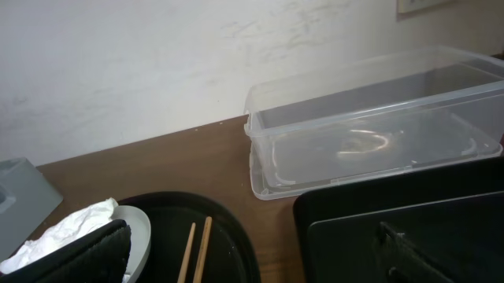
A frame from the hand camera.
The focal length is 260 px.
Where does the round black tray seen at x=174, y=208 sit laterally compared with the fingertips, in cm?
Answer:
left 11.3 centimetres
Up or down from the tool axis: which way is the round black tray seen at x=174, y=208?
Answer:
down
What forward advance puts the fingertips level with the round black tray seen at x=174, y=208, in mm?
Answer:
approx. 230 millimetres
